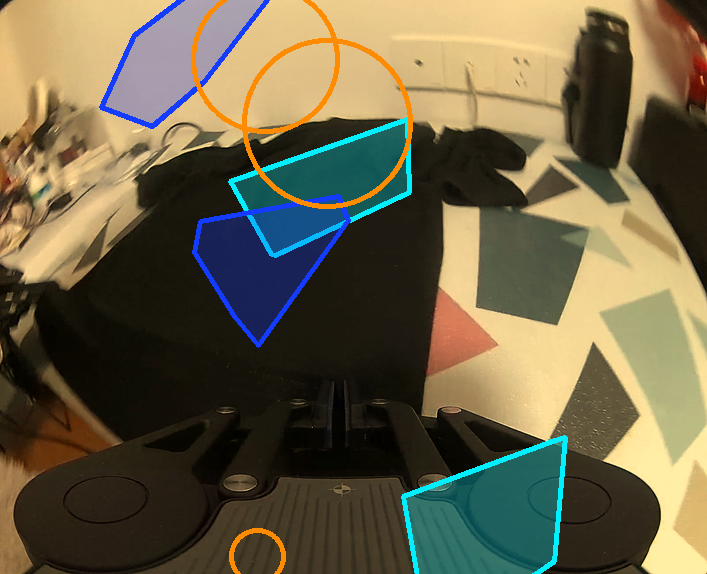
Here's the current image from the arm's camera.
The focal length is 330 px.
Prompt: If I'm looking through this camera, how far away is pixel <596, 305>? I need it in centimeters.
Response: 20.0 cm.

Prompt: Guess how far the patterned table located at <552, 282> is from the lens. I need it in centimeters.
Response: 22.2 cm.

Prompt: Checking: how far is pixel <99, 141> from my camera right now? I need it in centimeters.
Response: 78.5 cm.

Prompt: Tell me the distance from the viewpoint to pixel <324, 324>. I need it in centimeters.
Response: 21.8 cm.

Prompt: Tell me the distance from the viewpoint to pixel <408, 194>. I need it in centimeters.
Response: 30.8 cm.

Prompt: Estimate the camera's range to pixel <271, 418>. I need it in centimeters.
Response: 9.1 cm.

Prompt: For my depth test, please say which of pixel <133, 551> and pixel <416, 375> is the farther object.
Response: Pixel <416, 375>.

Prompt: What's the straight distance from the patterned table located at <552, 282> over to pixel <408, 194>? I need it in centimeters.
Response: 15.9 cm.

